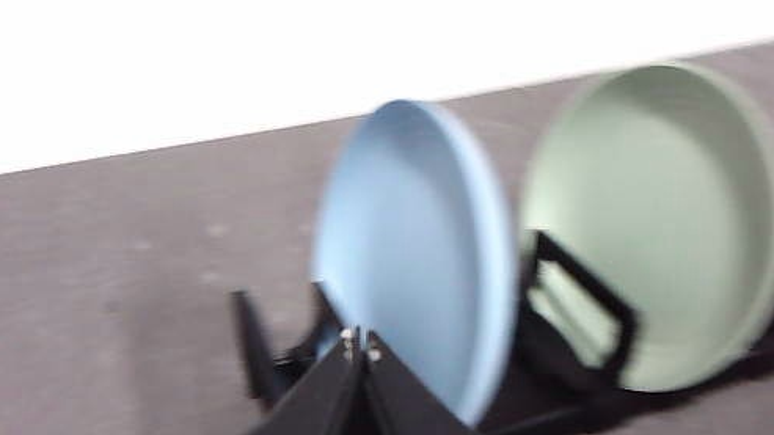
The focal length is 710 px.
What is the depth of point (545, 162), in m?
0.498
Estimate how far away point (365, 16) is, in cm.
77.8
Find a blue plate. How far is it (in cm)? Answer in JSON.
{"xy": [413, 245], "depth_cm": 41.3}
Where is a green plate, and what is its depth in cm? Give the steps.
Position in the image: (660, 179)
Endpoints: (590, 88), (752, 341)
Size in the image = sqrt((752 - 590)**2 + (341 - 88)**2) = 300 px
Actual size ~ 18.0 cm
Distance from the camera = focal length * actual size / size in the image = 710 * 18.0 / 300 = 42.6 cm
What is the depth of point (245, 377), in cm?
46.8
